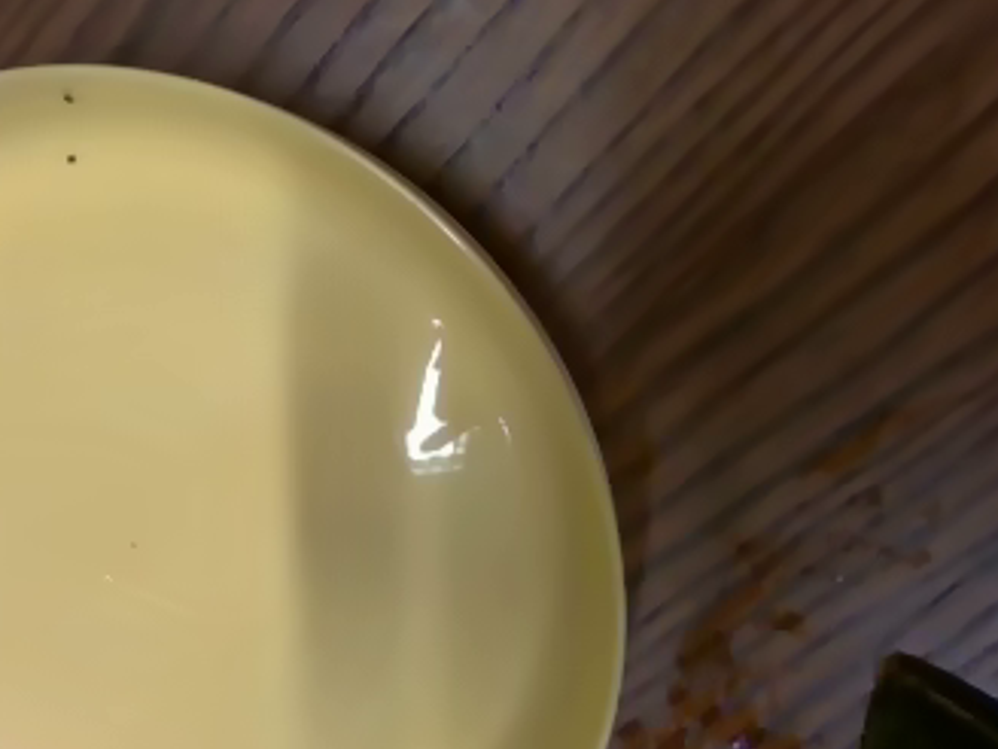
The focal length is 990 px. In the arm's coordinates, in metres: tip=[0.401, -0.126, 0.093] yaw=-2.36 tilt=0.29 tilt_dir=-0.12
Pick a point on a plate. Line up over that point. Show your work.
Plate: at (138, 443)
Going straight down, the gripper lands at: (478, 438)
Gap right in the picture ≈ -0.068 m
Gap up in the picture ≈ -0.006 m
Picture right, in the arm's axes = (cos(yaw), sin(yaw)) = (cos(-2.36), sin(-2.36)) = (-0.710, -0.704)
Picture up, in the arm's axes = (-sin(yaw), cos(yaw)) = (0.704, -0.710)
Move = gap right × picture right + gap up × picture up = -0.068 × (-0.710, -0.704) + (-0.006) × (0.704, -0.710) = (0.044, 0.052) m
Target = tip + move = (0.401, -0.126) + (0.044, 0.052) = (0.445, -0.074) m
Distance to move = √(0.044² + 0.052²) = 0.068 m
Lined up already (within 0.02 m)? 0.068 ≥ 0.02, so no
